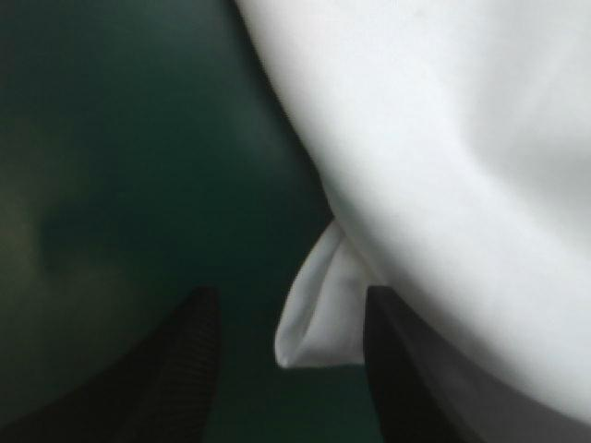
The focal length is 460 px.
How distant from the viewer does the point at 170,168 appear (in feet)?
0.41

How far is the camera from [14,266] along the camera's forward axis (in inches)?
4.88

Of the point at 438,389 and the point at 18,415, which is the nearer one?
the point at 438,389

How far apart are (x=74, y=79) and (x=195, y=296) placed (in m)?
0.06

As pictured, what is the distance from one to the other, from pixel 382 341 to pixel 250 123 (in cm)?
6.7

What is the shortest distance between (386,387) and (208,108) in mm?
82

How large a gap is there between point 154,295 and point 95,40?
0.233 ft

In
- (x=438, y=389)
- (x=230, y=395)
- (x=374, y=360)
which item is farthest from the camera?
(x=230, y=395)

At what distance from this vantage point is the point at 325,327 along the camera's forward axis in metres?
0.13

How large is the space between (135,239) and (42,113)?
0.04 meters

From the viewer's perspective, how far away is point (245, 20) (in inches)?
4.59

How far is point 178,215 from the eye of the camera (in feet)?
0.42

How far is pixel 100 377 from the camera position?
76 millimetres

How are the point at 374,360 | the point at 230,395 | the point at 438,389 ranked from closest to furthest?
the point at 438,389, the point at 374,360, the point at 230,395

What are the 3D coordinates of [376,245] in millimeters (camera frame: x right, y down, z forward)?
(23, 13, 123)

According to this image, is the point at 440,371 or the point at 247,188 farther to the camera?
the point at 247,188

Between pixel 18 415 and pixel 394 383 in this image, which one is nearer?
pixel 394 383

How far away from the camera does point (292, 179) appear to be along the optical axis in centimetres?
13.2

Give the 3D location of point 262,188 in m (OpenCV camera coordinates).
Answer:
(-0.008, -0.003, 0.131)

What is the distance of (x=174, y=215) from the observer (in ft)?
0.42

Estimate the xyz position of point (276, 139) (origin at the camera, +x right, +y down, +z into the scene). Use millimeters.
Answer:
(-4, -17, 130)

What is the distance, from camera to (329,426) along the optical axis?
0.507 feet
